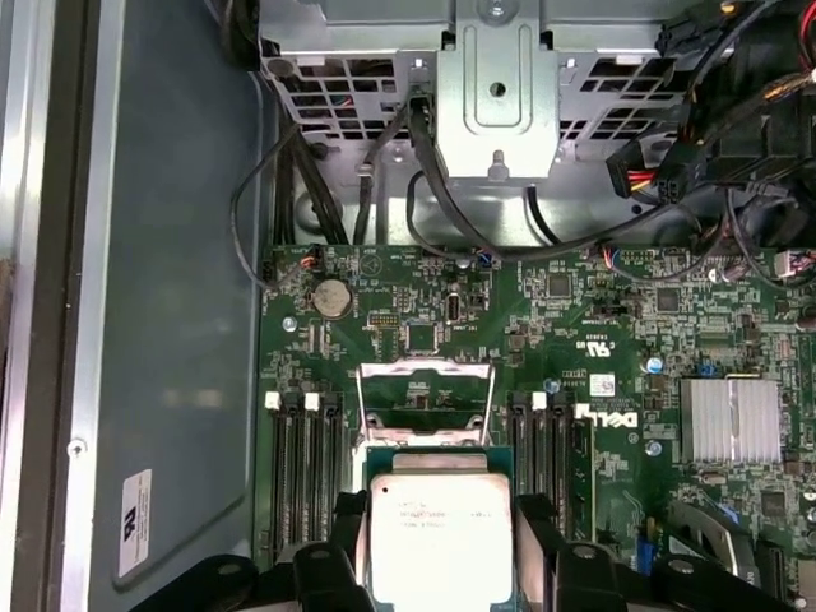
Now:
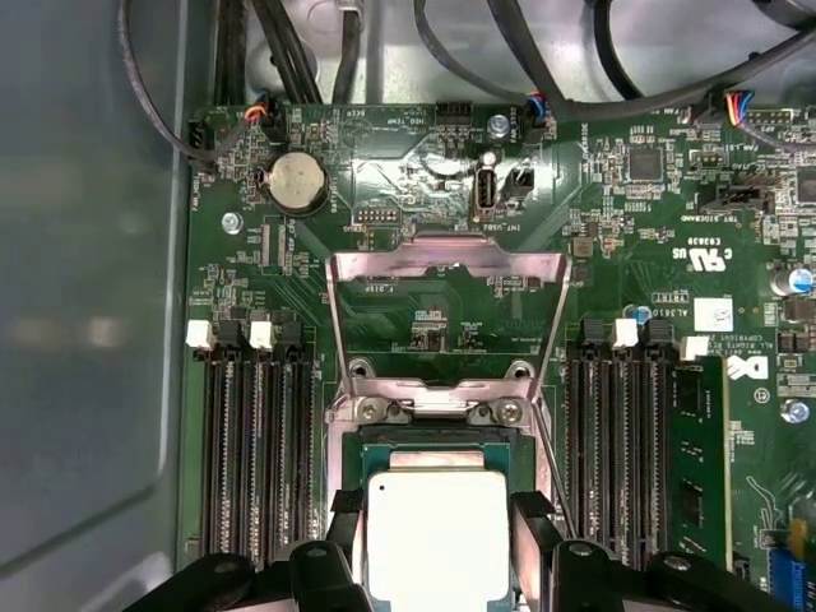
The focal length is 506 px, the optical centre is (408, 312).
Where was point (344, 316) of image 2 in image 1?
[364, 388]
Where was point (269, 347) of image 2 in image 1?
[317, 408]
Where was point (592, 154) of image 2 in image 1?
[524, 279]
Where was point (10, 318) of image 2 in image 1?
[192, 407]
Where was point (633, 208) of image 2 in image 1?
[550, 315]
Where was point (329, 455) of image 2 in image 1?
[353, 477]
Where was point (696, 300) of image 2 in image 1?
[591, 375]
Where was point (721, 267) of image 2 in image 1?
[607, 354]
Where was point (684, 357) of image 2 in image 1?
[576, 416]
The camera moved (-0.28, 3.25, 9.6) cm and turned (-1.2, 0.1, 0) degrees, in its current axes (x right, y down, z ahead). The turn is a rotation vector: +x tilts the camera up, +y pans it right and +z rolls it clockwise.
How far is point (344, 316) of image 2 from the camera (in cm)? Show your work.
Match in image 1: (364, 388)
Lens distortion: small
Without the rotation = (364, 388) rotated by (1.2, -0.1, 0) degrees = (363, 377)
Disparity in y = 377 - 316 = 61 px
Pixels from centre = 377 - 312 = 65 px
Depth = (focal length * move down - pixels from centre * move ahead) / disparity = (506 * 3.25 - 65 * 9.6) / 61 = (1644.5 - 624) / 61 = 1020.5 / 61 = 16.7 cm
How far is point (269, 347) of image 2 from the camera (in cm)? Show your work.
Match in image 1: (317, 408)
Lens distortion: small
Without the rotation = (317, 408) rotated by (1.2, -0.1, 0) degrees = (316, 397)
Disparity in y = 397 - 347 = 50 px
Pixels from centre = 397 - 312 = 85 px
Depth = (focal length * move down - pixels from centre * move ahead) / disparity = (506 * 3.25 - 85 * 9.6) / 50 = (1644.5 - 816) / 50 = 828.5 / 50 = 16.6 cm
